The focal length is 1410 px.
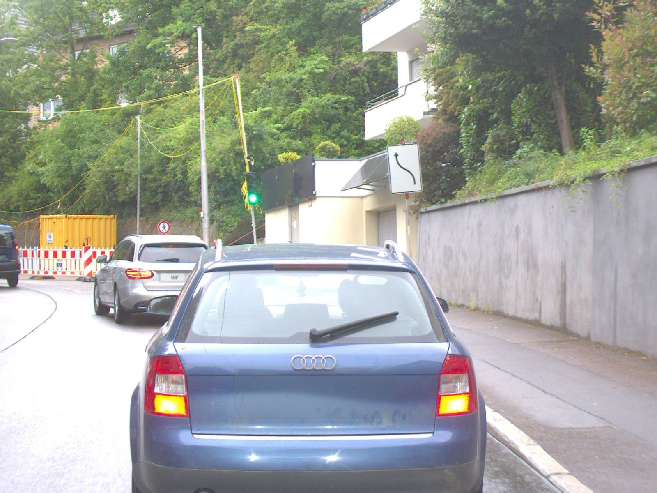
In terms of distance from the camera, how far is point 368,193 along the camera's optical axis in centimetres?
3740

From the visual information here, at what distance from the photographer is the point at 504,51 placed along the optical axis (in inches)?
871

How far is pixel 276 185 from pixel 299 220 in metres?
8.48

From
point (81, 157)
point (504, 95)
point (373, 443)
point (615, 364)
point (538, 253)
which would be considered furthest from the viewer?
point (81, 157)

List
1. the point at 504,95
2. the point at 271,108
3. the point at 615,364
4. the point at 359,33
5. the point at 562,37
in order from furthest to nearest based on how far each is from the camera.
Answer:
the point at 359,33 > the point at 271,108 > the point at 504,95 > the point at 562,37 > the point at 615,364

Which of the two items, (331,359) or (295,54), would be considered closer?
(331,359)

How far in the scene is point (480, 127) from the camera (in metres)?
26.0

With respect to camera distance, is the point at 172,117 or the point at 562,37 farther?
the point at 172,117

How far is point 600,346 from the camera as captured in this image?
16261 mm

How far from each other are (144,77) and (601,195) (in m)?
45.2

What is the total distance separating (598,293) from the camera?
55.0ft

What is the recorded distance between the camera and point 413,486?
593 cm

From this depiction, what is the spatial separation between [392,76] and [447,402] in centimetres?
4446

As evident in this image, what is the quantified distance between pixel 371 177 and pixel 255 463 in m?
31.7

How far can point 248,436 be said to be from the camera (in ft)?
19.7

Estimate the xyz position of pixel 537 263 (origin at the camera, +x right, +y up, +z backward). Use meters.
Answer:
(2.94, -0.23, -19.81)

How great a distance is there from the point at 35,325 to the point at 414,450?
17.1m

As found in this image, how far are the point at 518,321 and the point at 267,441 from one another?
1411cm

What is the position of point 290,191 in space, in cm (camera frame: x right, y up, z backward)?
(-110, 157, -4054)

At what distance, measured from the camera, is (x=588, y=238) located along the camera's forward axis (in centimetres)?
1726

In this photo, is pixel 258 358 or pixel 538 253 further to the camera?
pixel 538 253

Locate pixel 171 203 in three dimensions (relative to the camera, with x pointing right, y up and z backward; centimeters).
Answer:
(-600, 164, -5402)

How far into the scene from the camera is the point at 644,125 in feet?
58.3
